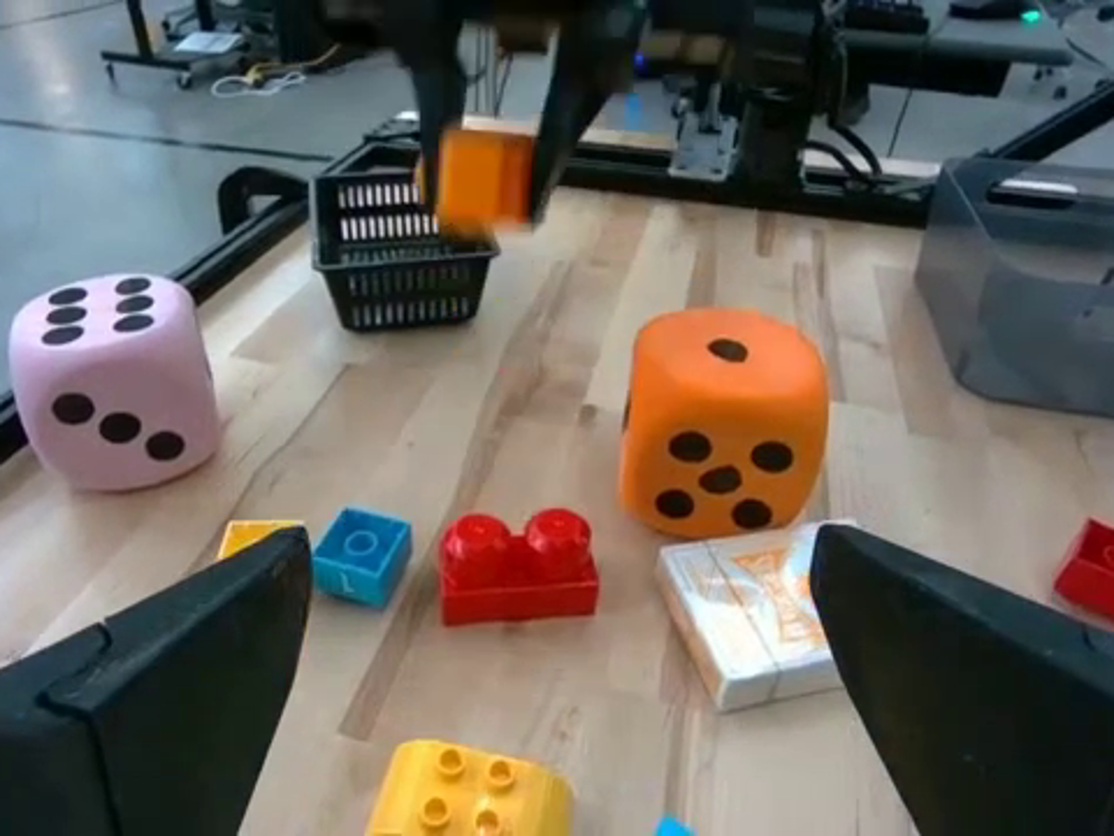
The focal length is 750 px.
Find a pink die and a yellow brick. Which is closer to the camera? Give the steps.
Pink die: pixel (110, 368), depth ~ 32.4 cm
Yellow brick: pixel (460, 790), depth ~ 23.1 cm
Depths: 23.1 < 32.4
Closer: yellow brick
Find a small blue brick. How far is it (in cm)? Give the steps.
Pixel: (363, 553)
Opposite edges: (349, 597), (373, 514)
Apparent size = sqrt((373 - 349)**2 + (597 - 514)**2) = 86 px
True size ~ 3.7 cm
Distance from the camera = focal length * true size / apparent size = 750 * 3.7 / 86 = 32.3 cm
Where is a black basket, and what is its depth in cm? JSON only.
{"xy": [404, 275], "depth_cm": 45.5}
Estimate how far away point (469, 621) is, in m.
0.304
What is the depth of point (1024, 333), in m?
0.403
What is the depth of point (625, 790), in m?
0.252
